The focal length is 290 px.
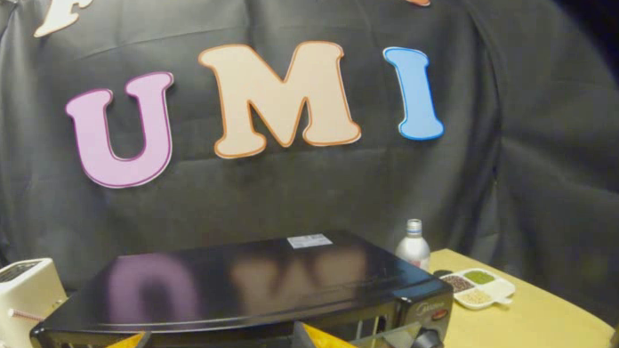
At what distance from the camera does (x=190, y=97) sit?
64.4cm

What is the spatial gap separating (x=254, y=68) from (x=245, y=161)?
0.268 m

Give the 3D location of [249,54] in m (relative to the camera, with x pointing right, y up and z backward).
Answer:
(-0.126, 0.348, -0.669)

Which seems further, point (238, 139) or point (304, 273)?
point (238, 139)

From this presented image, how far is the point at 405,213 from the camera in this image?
783 mm

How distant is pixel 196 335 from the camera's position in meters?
0.146

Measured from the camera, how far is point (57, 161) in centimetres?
56.3

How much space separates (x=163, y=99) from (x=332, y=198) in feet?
1.649

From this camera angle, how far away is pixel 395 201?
77.6cm

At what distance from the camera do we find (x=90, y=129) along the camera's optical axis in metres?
0.589

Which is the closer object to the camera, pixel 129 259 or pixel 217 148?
pixel 129 259

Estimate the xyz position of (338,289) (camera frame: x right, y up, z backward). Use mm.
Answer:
(27, -101, -211)

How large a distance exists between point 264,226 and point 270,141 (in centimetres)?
23.7

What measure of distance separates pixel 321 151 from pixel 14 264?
0.775m

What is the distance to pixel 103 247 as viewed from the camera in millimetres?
602

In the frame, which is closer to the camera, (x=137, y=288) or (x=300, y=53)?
(x=137, y=288)

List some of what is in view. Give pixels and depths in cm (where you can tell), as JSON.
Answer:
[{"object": "white pop-up toaster", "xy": [14, 306]}, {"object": "control knob", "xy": [423, 346], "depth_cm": 18.2}, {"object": "white compartment dish", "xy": [478, 288]}, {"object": "clear bottle", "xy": [413, 243]}, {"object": "wooden table", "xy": [543, 344]}, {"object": "black toaster oven", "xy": [241, 278], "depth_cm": 24.1}]

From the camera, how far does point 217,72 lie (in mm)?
651
